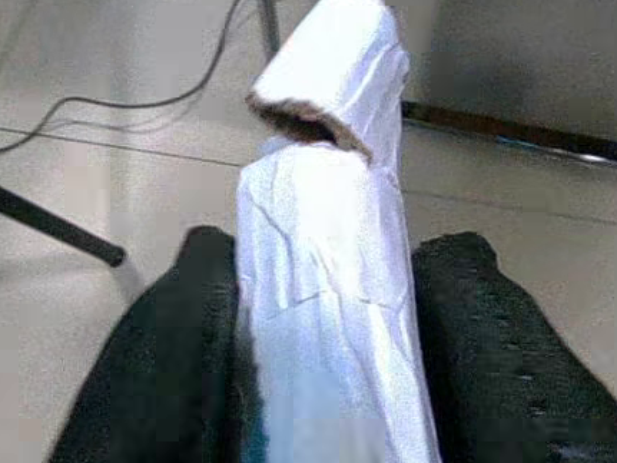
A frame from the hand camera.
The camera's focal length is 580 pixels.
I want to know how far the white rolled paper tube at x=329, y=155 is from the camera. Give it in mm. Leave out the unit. 80
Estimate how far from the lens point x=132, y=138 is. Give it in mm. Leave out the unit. 808
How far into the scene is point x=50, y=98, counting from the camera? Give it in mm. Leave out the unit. 859
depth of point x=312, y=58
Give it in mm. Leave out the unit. 80
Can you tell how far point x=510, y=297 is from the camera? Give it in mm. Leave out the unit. 71
